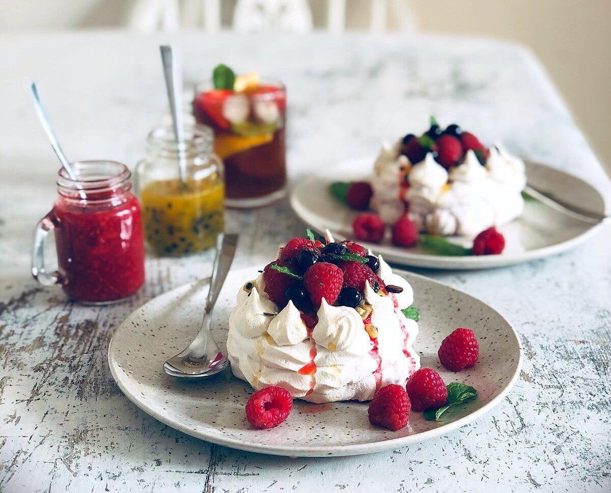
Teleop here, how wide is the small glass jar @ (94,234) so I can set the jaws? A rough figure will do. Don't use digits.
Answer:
seven centimetres
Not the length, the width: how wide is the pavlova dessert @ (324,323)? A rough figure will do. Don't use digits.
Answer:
ten centimetres
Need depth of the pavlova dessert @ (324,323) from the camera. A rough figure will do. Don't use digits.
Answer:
sixty centimetres
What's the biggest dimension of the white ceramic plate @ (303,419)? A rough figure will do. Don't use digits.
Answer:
twenty-one centimetres
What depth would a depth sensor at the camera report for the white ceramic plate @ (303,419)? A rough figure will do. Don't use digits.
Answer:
fifty-nine centimetres
